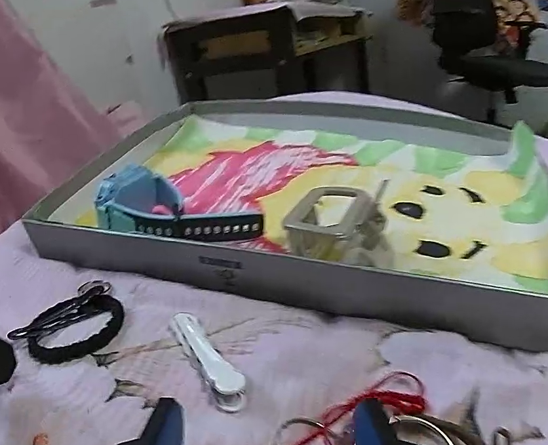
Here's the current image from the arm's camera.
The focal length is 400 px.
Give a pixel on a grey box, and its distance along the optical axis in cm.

301,283, 18.3 cm

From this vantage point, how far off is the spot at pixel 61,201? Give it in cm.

28.6 cm

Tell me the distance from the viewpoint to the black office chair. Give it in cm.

154.2 cm

